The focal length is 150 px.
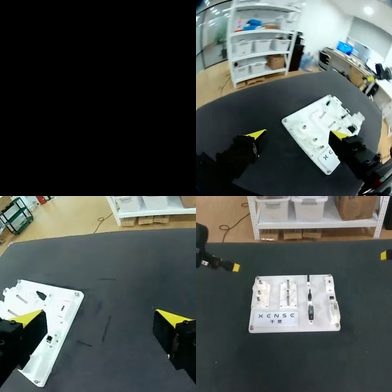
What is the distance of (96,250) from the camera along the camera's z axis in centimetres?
43.6

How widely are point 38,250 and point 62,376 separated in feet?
1.69

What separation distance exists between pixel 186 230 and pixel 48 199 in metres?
4.03

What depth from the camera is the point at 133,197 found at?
4.016 feet

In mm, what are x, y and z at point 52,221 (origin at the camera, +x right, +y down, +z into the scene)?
(-841, -1257, 2364)

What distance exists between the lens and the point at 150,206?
1249 mm

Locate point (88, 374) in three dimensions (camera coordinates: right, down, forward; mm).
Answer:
(-20, 160, 265)

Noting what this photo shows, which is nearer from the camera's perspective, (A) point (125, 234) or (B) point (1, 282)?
(A) point (125, 234)

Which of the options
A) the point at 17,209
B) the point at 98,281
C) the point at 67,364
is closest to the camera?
the point at 67,364

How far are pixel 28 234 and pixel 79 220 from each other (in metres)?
1.21

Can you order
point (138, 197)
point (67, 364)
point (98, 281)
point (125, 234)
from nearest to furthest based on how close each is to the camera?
point (67, 364) < point (98, 281) < point (125, 234) < point (138, 197)

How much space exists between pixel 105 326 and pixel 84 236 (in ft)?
1.12

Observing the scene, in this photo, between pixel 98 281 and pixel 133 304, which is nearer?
pixel 133 304

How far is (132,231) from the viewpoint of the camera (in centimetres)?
41.7

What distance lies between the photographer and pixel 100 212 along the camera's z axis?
6.146ft

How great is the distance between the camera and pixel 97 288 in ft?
1.19

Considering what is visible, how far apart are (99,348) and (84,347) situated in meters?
0.03

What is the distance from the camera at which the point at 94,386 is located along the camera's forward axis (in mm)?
248

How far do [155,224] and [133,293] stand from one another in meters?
1.37

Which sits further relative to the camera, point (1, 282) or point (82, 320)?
point (1, 282)

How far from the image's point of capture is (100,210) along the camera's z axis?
191.0 cm

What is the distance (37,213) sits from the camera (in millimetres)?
3016

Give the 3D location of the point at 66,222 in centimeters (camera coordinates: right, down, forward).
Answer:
(-50.6, -108.3, 210.3)
